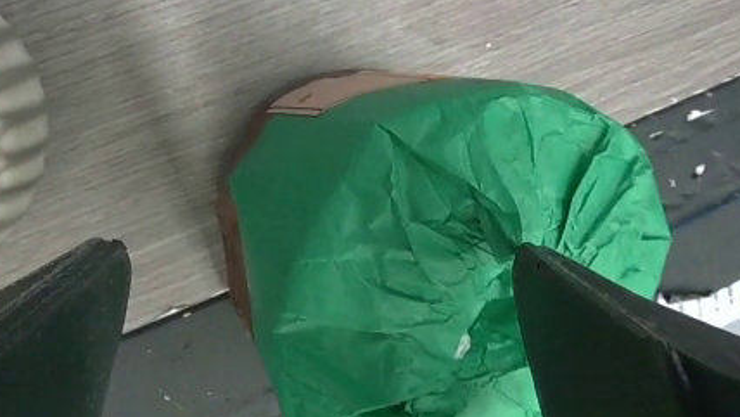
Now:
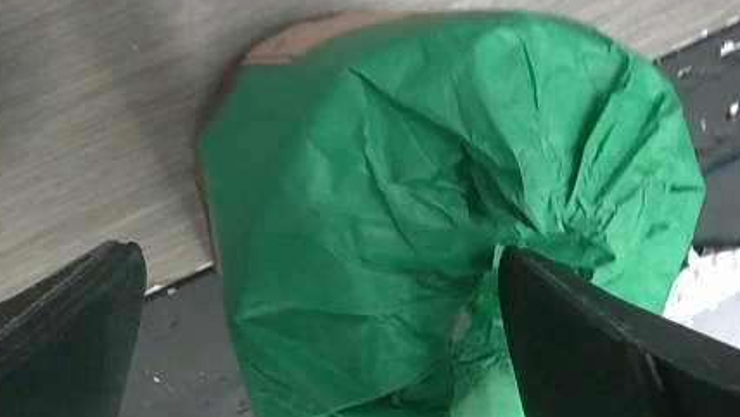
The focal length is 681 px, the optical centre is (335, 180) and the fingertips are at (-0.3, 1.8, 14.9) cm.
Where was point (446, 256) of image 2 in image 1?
[455, 286]
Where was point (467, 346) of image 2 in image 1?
[465, 366]
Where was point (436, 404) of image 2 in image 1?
[441, 413]
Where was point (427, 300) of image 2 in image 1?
[437, 323]
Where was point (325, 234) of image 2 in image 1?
[355, 262]
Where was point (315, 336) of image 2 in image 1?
[342, 349]
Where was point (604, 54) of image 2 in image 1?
[588, 121]
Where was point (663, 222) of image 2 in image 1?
[635, 265]
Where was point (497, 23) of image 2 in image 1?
[501, 93]
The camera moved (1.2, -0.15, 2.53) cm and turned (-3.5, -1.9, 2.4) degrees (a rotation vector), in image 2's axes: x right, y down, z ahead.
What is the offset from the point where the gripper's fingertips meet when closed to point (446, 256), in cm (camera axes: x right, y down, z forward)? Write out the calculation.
Match in image 1: (455, 286)
Lens distortion: small
Without the rotation = (455, 286) rotated by (3.5, 1.9, -2.4) degrees = (481, 239)
Shift in x = 481 - 446 = 35 px
Pixels from centre = 481 - 335 = 146 px
Depth = (focal length * move right - pixels from centre * move ahead) / shift = (681 * 1.2 - 146 * 2.53) / 35 = (817.2 - 369.38) / 35 = 447.82 / 35 = 12.8 cm
Right of the camera = (x - centre x) * depth / focal length = (446 - 335) * 12.8 / 681 = 2.1 cm
Down from the camera = (y - centre y) * depth / focal length = (256 - 180) * 12.8 / 681 = 1.4 cm
From the fingertips = (right, down, depth) - fingertips = (2.1, 1.4, 12.8) - (-0.3, 1.8, 14.9) = (2.4, -0.4, -2.1) cm
Between the fingers? no
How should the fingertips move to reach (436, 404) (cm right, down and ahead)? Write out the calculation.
Match in image 1: (441, 413)
Lens distortion: small
Without the rotation = (441, 413) rotated by (3.5, 1.9, -2.4) degrees = (471, 364)
Shift in y = 364 - 404 = -40 px
Pixels from centre = 364 - 180 = 184 px
Depth = (focal length * move down - pixels from centre * move ahead) / shift = (681 * (-0.15) - 184 * 2.53) / (-40) = (-102.15 - 465.52) / (-40) = -567.67 / (-40) = 14.2 cm
Right of the camera = (x - centre x) * depth / focal length = (436 - 335) * 14.2 / 681 = 2.1 cm
Down from the camera = (y - centre y) * depth / focal length = (404 - 180) * 14.2 / 681 = 4.7 cm
From the fingertips = (right, down, depth) - fingertips = (2.1, 4.7, 14.2) - (-0.3, 1.8, 14.9) = (2.4, 2.9, -0.7) cm
Between the fingers? maybe
